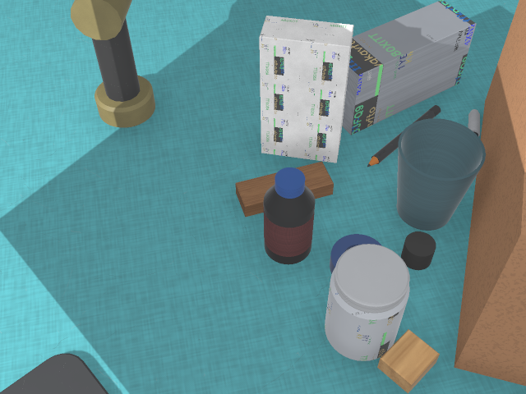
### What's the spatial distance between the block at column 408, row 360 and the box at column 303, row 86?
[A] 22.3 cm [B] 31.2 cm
[B]

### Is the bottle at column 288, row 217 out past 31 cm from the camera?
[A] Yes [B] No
[A]

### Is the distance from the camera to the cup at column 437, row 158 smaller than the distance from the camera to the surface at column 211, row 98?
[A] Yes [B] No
[A]

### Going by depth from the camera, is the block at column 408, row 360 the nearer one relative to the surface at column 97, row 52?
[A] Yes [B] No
[A]

